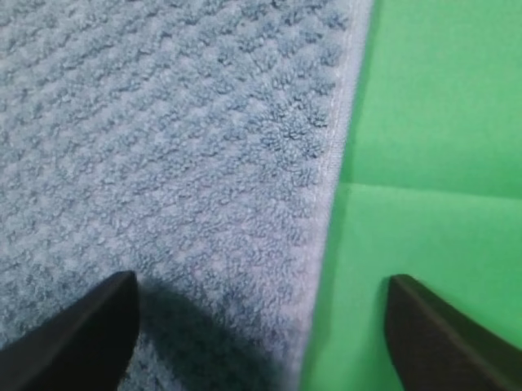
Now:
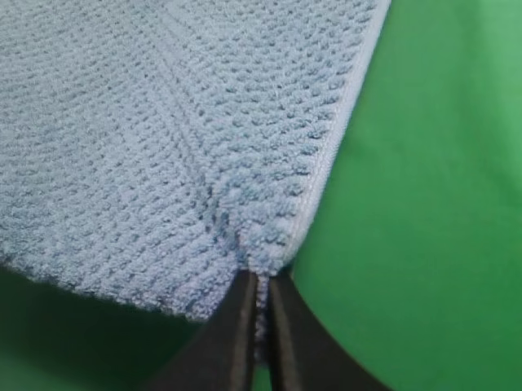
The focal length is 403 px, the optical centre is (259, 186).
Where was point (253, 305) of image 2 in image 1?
on the gripper
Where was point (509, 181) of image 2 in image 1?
out of view
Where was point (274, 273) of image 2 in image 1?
on the gripper
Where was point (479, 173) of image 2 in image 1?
out of view
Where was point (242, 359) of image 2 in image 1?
on the gripper
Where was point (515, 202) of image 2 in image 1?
out of view
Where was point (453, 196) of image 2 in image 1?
out of view
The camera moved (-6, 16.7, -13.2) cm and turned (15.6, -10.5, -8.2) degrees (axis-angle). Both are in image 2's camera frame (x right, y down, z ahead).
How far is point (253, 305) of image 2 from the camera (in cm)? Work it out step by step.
Match in image 1: it moves with the camera, so can't triangulate
Depth by eye ≈ 9.8 cm
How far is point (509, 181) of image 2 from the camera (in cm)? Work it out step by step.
Match in image 1: out of view, so can't triangulate
Depth by eye ≈ 21.4 cm
